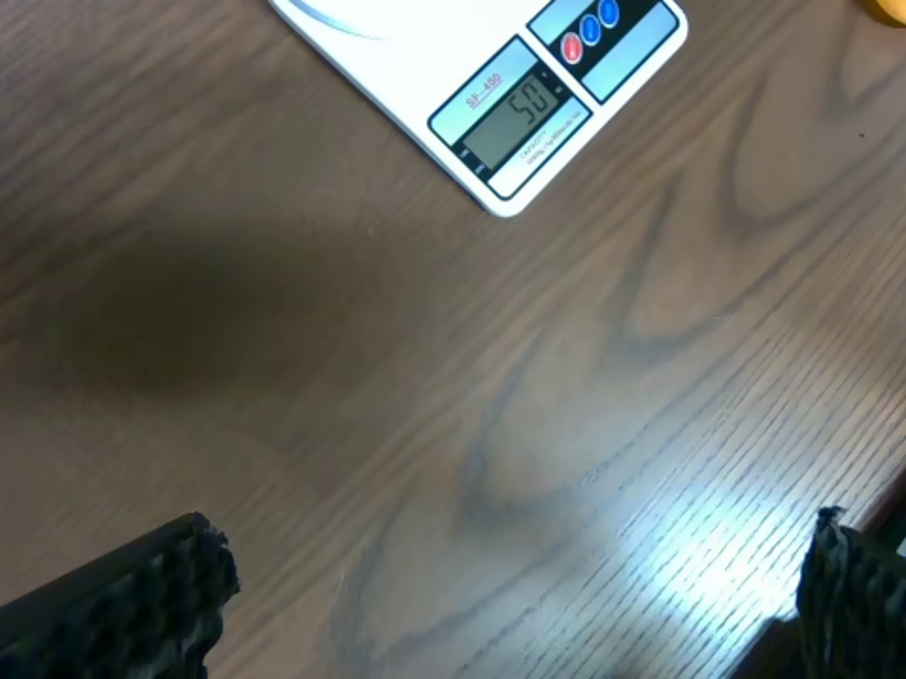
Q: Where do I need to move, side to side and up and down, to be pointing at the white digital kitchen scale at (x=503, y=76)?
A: Left by 0.9cm, up by 5.6cm.
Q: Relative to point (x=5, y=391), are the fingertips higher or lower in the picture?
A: Lower.
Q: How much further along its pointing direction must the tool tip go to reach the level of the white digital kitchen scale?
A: About 26.2cm.
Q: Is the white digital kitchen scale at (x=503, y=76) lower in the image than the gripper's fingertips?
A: No.
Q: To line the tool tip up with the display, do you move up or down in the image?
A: Up.
